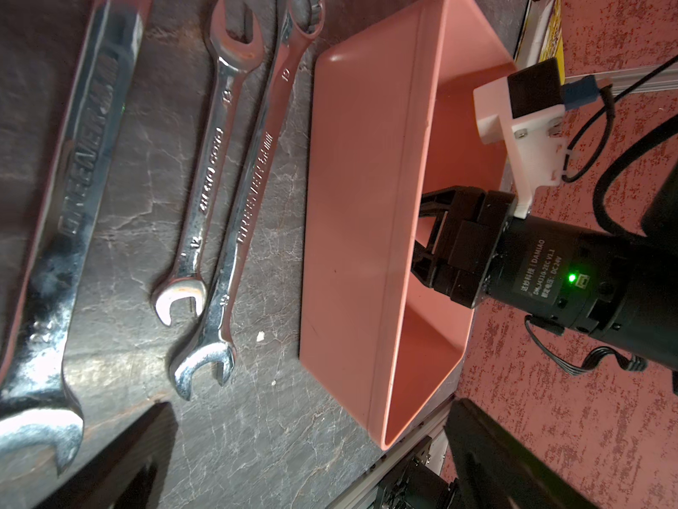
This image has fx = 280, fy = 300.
Query: Find out if point <72, 285> is farther than 6 centimetres from the camera
Return a boolean.
Result: true
Query: Give the depth of point <374, 213> relative to the camera. Answer in centimetres.
Result: 15.6 centimetres
Query: Is point <235, 348> in front of point <442, 261>, as seen from the camera? Return a boolean.
Result: true
Query: Checking: how far is point <72, 285> from point <540, 179> (centimetres)?
Result: 25.3 centimetres
